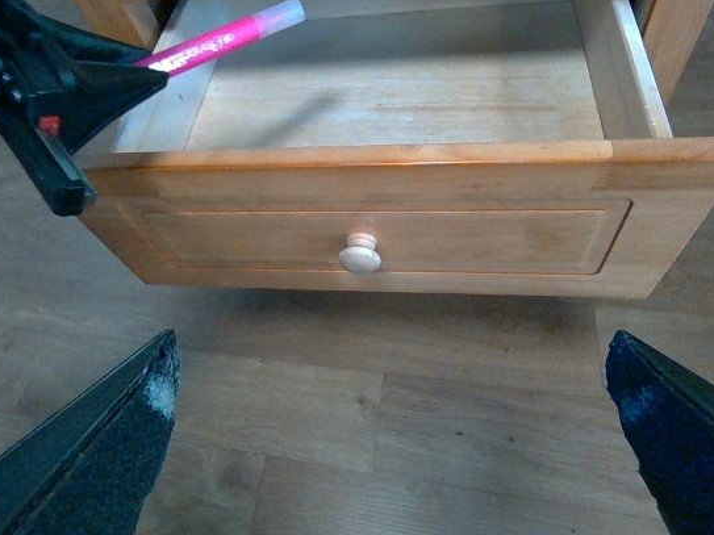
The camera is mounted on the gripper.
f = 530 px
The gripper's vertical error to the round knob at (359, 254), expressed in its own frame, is 9 centimeters down.
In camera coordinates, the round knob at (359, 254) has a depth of 30 centimeters.
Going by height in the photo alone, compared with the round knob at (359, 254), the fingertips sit lower.
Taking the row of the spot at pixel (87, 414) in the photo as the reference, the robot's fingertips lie above it.
